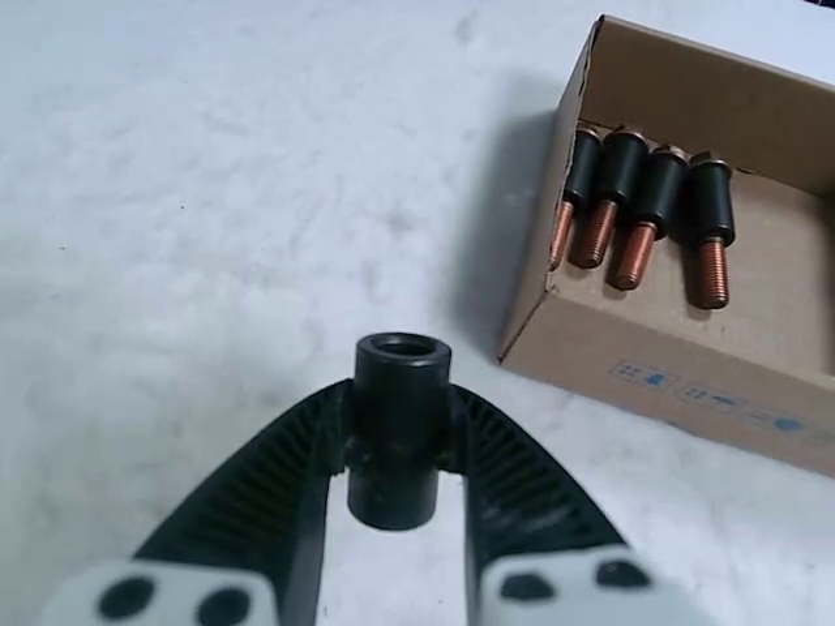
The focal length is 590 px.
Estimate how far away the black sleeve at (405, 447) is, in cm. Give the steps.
Physical size ≈ 4.4 cm
Edge pixels: (405, 333), (405, 530)
Size in pixels = 530 - 333 = 197 px
Distance from the camera = focal length · physical size / size in pixels = 590 · 4.4 / 197 = 13.2 cm
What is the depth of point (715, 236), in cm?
23.8
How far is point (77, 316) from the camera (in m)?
0.202
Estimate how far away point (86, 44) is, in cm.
27.0
